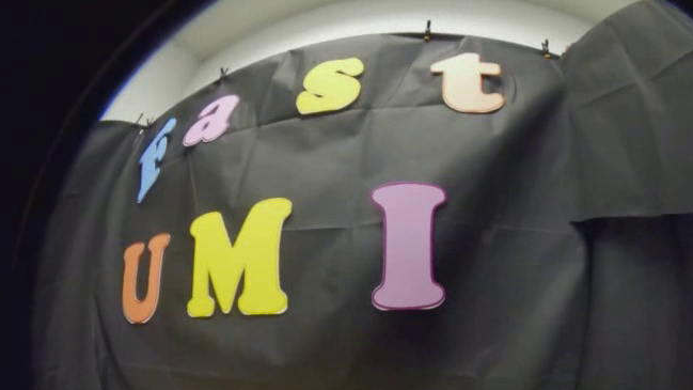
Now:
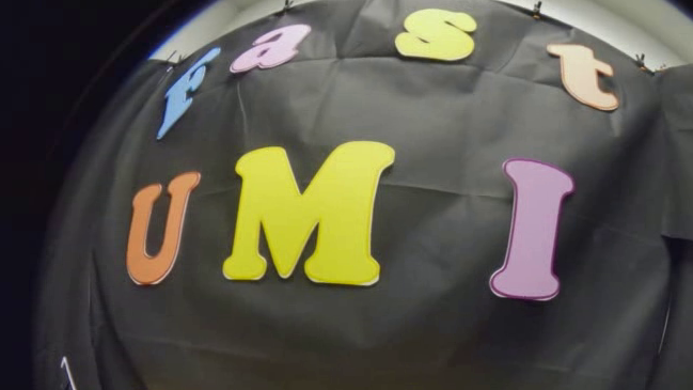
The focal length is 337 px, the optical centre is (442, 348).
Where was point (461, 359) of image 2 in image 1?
[366, 369]
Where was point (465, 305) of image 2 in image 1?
[355, 321]
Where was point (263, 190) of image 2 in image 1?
[208, 247]
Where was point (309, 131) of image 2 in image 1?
[235, 196]
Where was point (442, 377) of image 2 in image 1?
[353, 387]
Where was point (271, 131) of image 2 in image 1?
[212, 197]
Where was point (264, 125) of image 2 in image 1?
[207, 192]
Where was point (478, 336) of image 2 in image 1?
[376, 347]
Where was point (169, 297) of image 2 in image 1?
[153, 332]
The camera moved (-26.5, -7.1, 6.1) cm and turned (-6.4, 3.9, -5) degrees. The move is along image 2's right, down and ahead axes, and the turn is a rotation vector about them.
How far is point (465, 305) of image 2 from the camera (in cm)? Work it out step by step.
Match in image 1: (355, 321)
Lens distortion: too large to triangulate
Estimated depth: about 63.1 cm
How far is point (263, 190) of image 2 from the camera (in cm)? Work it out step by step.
Match in image 1: (208, 247)
Lens distortion: too large to triangulate
Estimated depth: about 53.1 cm
